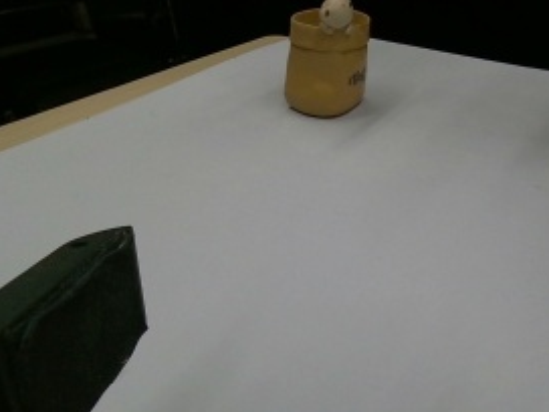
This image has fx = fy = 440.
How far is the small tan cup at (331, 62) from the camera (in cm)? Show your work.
Actual size ≈ 7.0 cm
Opposite edges: (289, 60), (365, 65)
Apparent size = √((365 − 289)² + (65 − 60)²) = 76 px
Depth = focal length × actual size / apparent size = 440 × 7.0 / 76 = 40.5 cm
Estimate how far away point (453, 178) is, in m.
0.332
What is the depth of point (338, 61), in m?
0.380
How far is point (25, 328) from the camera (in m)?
0.060
